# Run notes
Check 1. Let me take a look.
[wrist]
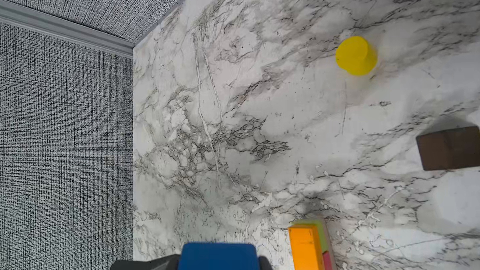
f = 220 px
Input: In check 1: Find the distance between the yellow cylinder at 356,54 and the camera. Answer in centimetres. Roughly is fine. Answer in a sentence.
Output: Its depth is about 21 centimetres.
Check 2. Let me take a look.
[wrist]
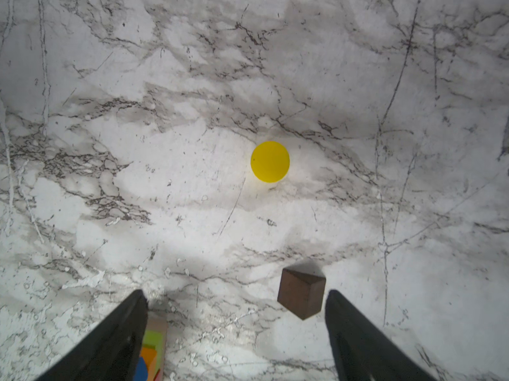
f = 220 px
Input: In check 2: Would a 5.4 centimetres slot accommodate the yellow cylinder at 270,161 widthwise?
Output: yes
